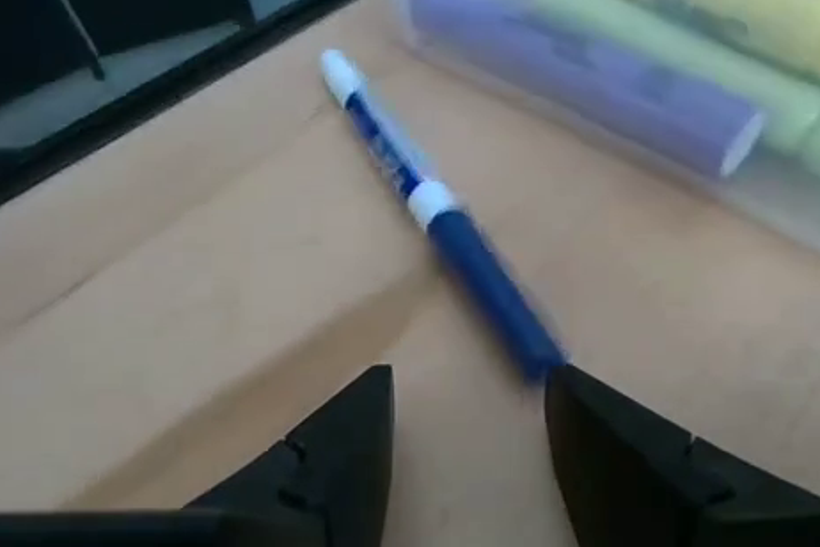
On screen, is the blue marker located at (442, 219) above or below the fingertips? above
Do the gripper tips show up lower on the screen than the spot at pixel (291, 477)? no
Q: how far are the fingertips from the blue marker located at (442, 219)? ~0.047 meters
